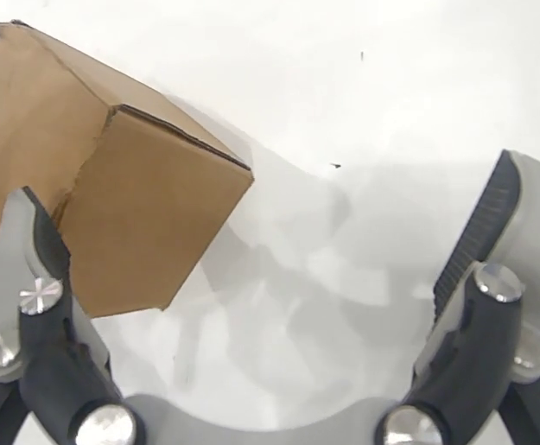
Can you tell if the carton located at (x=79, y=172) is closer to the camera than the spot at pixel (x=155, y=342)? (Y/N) Y
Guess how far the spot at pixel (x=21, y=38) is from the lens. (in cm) 13.6
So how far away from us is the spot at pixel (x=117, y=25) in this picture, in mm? 236
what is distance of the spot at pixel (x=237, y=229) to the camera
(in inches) 7.2
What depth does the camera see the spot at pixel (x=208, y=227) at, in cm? 17.9
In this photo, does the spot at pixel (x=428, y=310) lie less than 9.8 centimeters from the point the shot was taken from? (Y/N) N
